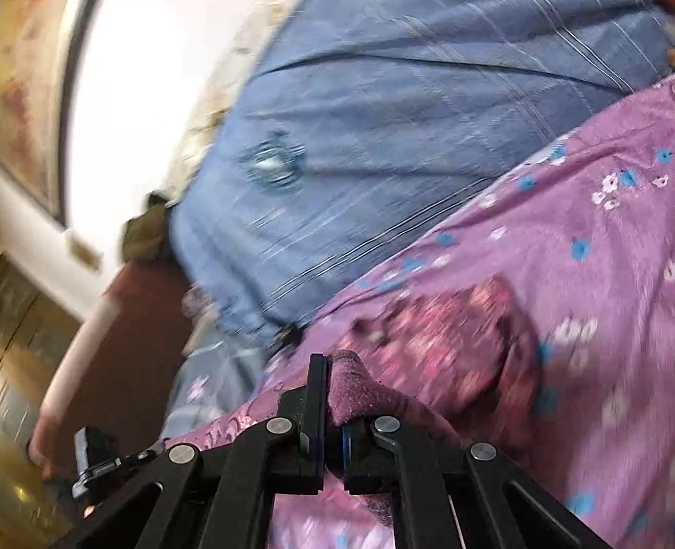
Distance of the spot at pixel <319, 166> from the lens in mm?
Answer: Around 484 millimeters.
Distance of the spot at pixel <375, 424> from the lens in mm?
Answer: Around 81 millimeters.
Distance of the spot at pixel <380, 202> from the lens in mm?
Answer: Around 471 millimeters.
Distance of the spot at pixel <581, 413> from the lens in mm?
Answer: Around 162 millimeters.
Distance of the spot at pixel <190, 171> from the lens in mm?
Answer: Around 901 millimeters.
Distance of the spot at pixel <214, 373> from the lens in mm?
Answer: Around 717 millimeters.
